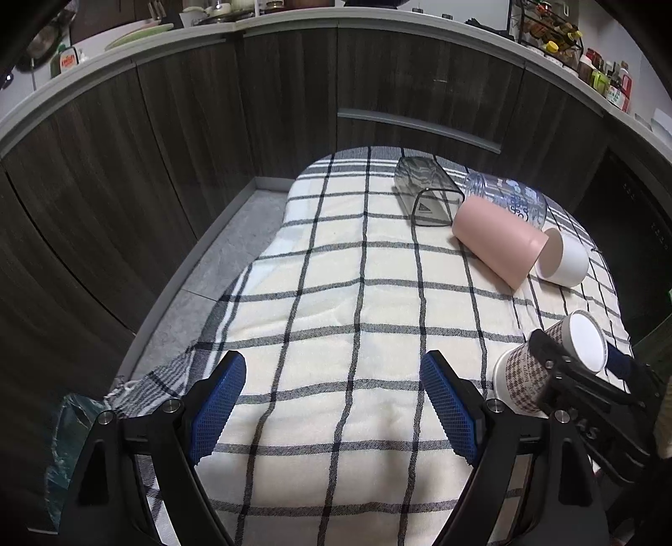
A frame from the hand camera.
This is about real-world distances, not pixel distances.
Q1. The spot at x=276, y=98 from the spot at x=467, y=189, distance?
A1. 82.2 centimeters

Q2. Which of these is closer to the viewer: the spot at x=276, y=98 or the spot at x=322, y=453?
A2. the spot at x=322, y=453

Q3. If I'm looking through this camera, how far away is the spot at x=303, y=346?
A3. 21.2 centimeters

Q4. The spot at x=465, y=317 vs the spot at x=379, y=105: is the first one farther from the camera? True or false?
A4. false

